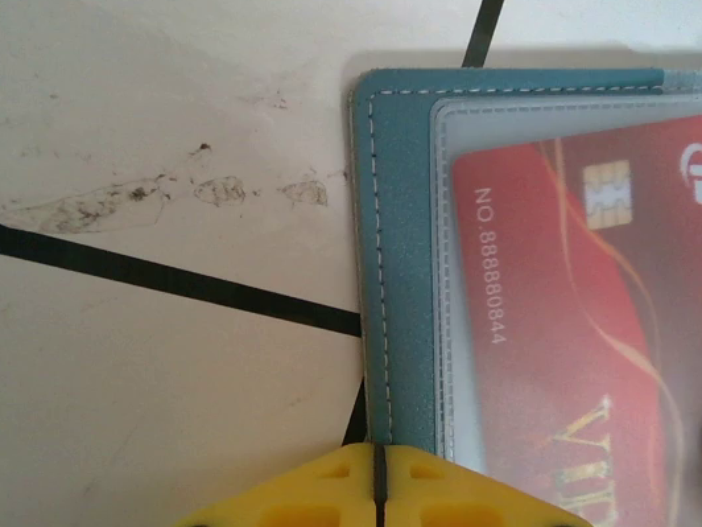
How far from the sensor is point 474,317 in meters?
0.088

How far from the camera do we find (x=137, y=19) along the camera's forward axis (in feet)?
0.235

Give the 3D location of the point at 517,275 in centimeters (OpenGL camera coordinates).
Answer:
(2.8, -0.2, -8.7)

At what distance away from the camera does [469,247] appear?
0.085 m

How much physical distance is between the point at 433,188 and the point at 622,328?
4.4 centimetres

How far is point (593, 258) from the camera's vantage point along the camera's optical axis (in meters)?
0.089

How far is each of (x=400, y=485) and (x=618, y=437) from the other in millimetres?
50

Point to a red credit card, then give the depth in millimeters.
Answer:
[589,342], 92 millimeters

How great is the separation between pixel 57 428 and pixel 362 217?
5.5cm

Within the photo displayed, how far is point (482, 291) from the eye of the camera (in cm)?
8.7

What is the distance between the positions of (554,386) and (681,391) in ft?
0.090

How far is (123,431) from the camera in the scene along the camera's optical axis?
0.079 m

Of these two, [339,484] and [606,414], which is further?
[606,414]

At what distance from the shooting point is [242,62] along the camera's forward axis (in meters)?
0.077

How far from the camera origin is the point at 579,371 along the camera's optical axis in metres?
0.092

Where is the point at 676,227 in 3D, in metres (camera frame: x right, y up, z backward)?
(0.058, 0.006, -0.090)

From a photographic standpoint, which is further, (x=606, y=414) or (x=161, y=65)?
(x=606, y=414)
